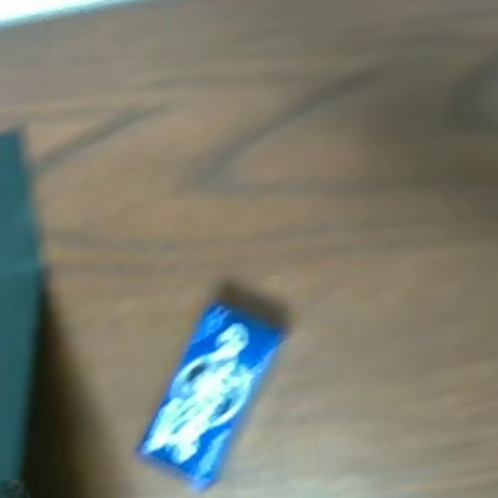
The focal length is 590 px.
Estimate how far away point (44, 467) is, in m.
0.296
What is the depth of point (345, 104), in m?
0.305
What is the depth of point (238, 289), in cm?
29.8
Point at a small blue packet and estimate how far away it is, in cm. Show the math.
Pixel: (186, 440)
Edges: (174, 471), (250, 315)
Size in pixels = sqrt((250 - 174)^2 + (471 - 315)^2) = 174 px
Physical size ≈ 7.8 cm
Distance from the camera = focal length * physical size / size in pixels = 590 * 7.8 / 174 = 26.4 cm
